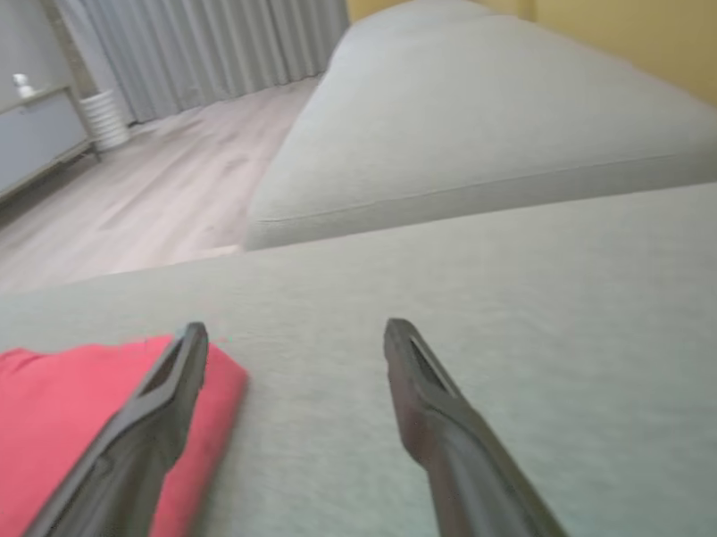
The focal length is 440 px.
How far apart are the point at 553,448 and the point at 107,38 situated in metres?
4.075

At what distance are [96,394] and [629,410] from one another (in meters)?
0.215

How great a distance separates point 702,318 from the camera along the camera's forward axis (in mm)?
208

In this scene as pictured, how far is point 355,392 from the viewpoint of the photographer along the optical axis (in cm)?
19.9

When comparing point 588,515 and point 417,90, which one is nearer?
point 588,515

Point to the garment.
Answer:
[13, 461]

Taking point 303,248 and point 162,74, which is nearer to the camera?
point 303,248

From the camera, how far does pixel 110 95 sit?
2.923m

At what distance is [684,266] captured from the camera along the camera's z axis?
9.57 inches

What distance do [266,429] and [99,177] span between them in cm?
268.2

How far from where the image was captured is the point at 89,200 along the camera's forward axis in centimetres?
202.0

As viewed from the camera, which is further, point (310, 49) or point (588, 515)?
point (310, 49)

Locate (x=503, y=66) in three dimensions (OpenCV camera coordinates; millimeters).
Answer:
(214, -304, 720)

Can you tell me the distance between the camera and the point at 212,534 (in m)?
0.152

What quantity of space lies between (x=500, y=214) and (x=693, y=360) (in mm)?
180

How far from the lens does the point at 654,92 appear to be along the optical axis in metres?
0.549

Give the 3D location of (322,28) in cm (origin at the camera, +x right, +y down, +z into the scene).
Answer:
(-26.0, -169.3, 320.1)

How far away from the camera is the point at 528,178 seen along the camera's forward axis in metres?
0.475
